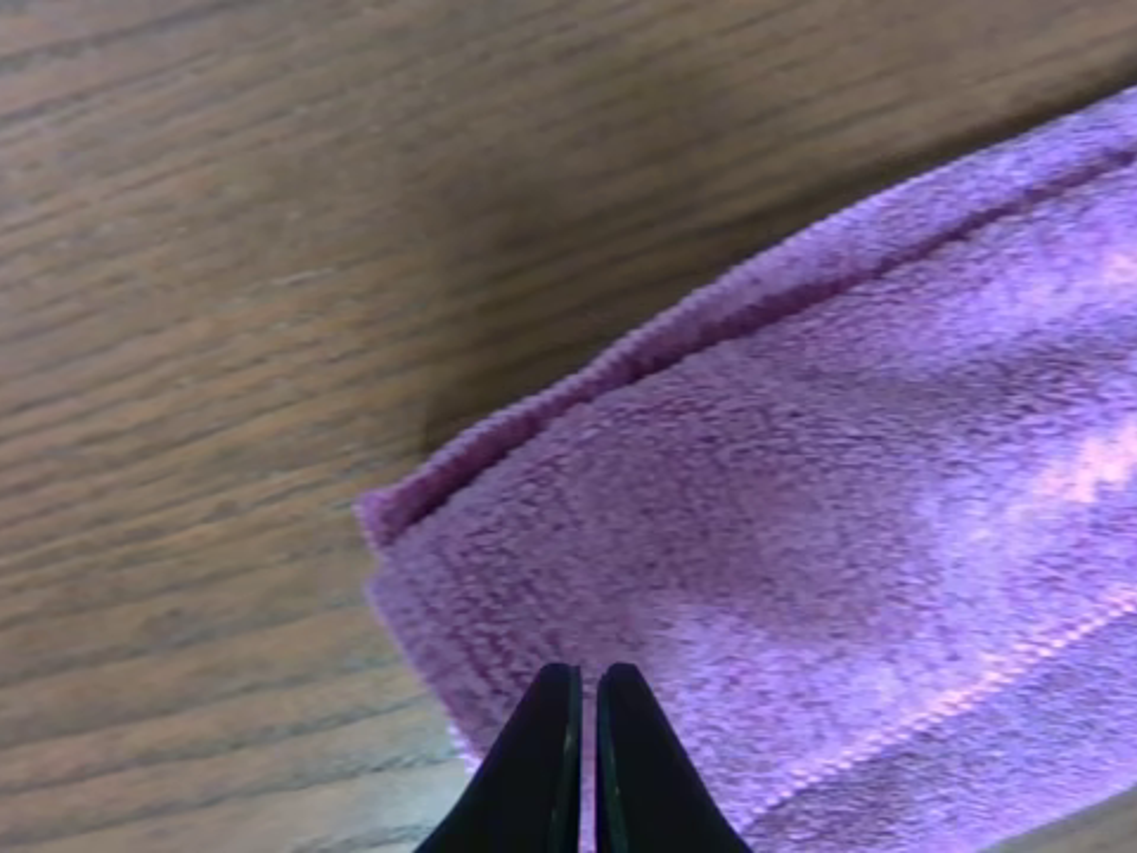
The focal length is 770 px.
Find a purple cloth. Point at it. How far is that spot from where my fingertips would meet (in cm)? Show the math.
Where the fingertips would meet: pixel (576, 701), depth ≈ 9.5 cm
Purple cloth: pixel (922, 496), depth ≈ 12.3 cm
Forward = object depth - fingertip depth = 12.3 - 9.5 = 2.8 cm
Right of the fingertips ≈ 5.5 cm
Down from the fingertips ≈ -2.3 cm
Straight-line distance = √(forward² + right² + down²) = √(2.8² + 5.5² + (-2.3)²) = 6.6 cm
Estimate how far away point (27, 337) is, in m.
0.162
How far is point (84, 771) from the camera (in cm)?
15.5
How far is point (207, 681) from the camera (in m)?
0.154
